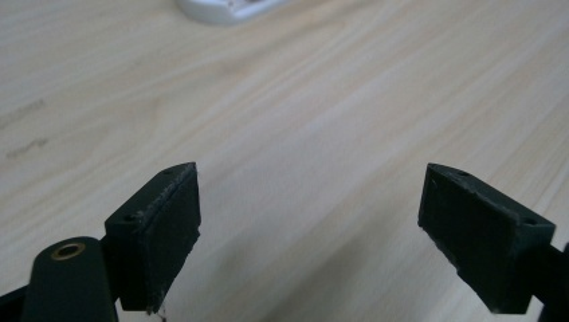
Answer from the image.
From the camera, how far is the spot at (534,227)? Reply in plain English.

Somewhere near 62 millimeters.

Check whether the distance from the camera to the spot at (549,102) is below 300 millimeters. (Y/N)

Y

What is the distance between the spot at (549,102) and the spot at (334,264), measured point to point? Reply in plain English.

Roughly 163 millimeters.

Find the depth of the spot at (334,264). Reply in plain English.

Looks like 123 millimeters.

Is the spot at (69,40) more than 100 millimeters from where the picture was taken? (Y/N)

Y

depth check: the spot at (189,235) vs the spot at (128,116), which is farther
Reply in plain English.

My answer is the spot at (128,116).

